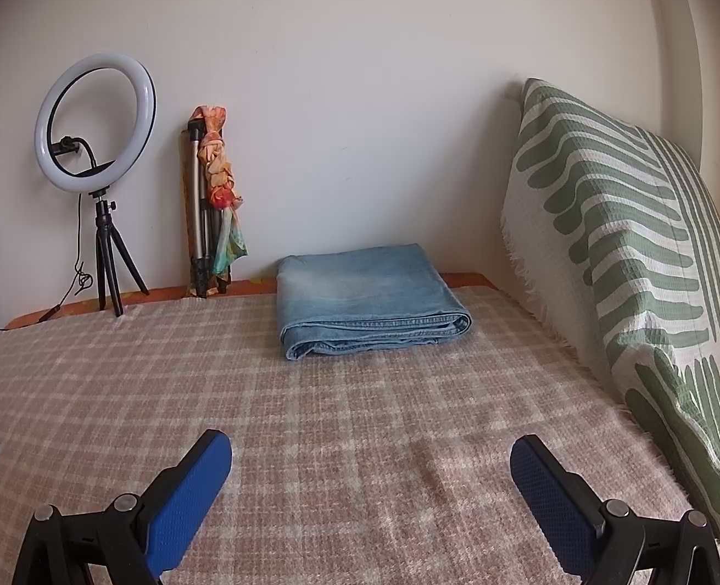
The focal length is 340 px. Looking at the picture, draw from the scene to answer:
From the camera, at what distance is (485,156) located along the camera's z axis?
22.97 inches

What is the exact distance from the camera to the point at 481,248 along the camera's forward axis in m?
0.66

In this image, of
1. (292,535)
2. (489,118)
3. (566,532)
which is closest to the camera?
(566,532)

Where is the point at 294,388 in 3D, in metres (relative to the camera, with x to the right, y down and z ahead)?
(-0.069, 0.099, 0.337)

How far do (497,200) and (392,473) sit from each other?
56.5 centimetres

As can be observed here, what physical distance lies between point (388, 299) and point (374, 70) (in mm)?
402

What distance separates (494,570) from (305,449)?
18.2cm

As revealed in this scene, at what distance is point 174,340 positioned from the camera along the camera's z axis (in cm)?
41.6

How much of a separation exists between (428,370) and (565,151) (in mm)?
416

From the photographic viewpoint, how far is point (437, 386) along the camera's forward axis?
0.34 m

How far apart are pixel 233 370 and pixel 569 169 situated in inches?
22.12

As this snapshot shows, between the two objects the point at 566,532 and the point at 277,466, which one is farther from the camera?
the point at 277,466

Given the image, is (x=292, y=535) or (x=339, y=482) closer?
(x=292, y=535)

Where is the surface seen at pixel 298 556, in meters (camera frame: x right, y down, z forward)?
(-0.043, 0.173, 0.172)

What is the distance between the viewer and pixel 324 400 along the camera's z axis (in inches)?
12.66

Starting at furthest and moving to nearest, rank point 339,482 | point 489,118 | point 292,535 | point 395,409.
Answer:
point 489,118, point 395,409, point 339,482, point 292,535

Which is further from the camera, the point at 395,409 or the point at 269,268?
the point at 269,268

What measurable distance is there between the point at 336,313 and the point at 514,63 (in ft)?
1.94

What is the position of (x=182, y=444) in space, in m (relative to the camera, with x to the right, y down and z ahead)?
(-0.165, 0.134, 0.256)

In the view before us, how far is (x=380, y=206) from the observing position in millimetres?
605

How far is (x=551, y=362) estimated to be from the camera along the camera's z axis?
380 mm

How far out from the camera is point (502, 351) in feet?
1.33

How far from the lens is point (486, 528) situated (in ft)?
0.62
